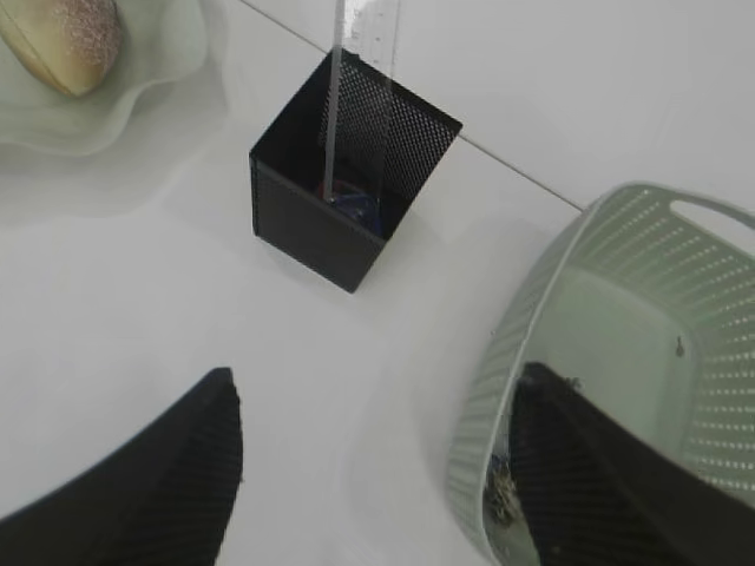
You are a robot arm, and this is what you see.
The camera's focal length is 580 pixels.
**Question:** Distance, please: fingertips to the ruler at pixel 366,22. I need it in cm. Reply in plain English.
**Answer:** Measured at the fingertips, my distance to the ruler at pixel 366,22 is 19.3 cm.

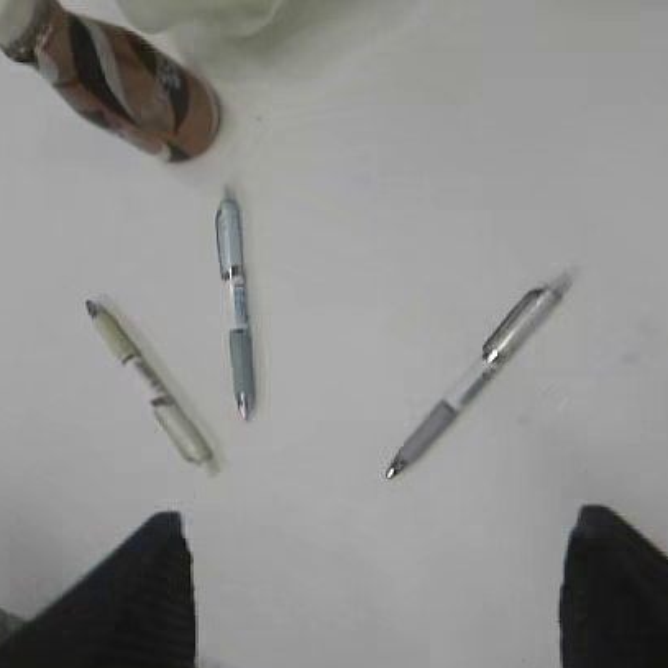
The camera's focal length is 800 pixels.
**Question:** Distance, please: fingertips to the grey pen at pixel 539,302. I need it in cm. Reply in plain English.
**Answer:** Measured at the fingertips, my distance to the grey pen at pixel 539,302 is 32.7 cm.

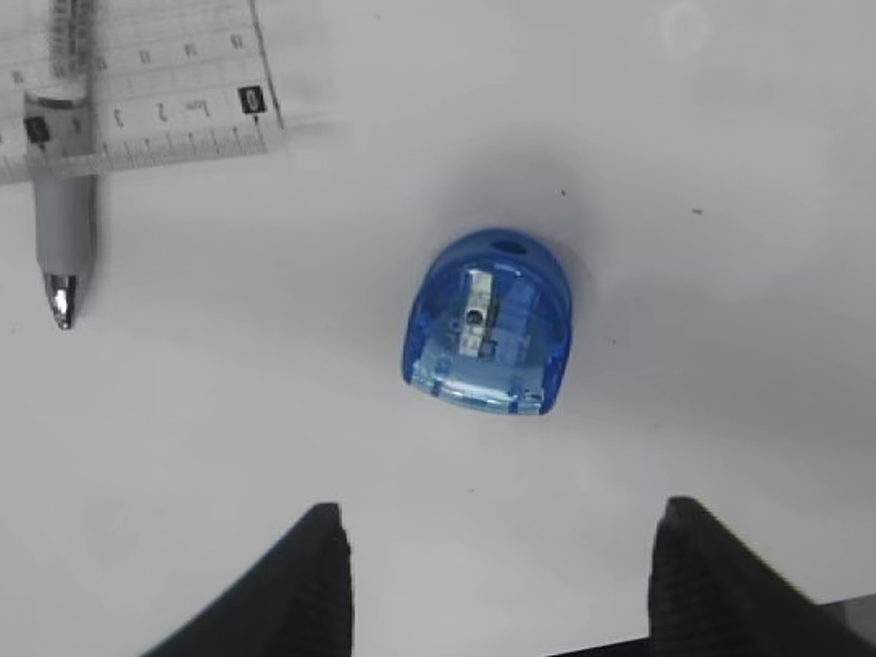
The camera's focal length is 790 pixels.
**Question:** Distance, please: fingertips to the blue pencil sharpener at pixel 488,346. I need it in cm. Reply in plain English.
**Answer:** Measured at the fingertips, my distance to the blue pencil sharpener at pixel 488,346 is 5.6 cm.

